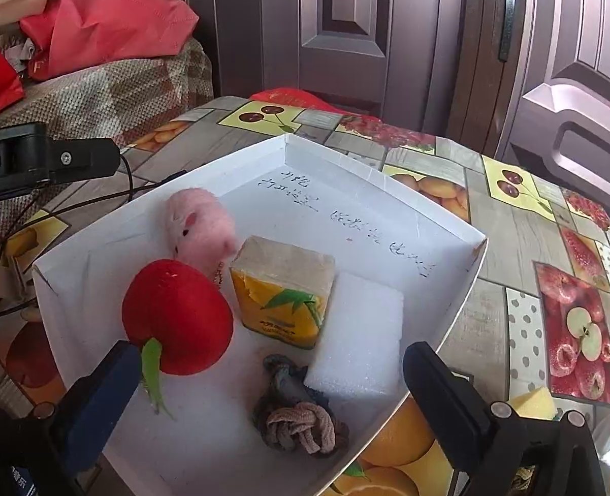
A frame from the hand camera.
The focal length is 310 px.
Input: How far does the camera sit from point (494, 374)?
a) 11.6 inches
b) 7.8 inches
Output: b) 7.8 inches
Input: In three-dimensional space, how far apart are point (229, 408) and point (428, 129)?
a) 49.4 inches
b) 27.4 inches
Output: b) 27.4 inches
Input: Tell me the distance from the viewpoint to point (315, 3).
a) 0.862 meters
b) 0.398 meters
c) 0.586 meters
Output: c) 0.586 meters
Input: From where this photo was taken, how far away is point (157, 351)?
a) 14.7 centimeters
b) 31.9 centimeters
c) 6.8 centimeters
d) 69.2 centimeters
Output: a) 14.7 centimeters
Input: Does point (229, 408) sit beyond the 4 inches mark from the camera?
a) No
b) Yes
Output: b) Yes
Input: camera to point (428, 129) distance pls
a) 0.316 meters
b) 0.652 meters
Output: b) 0.652 meters
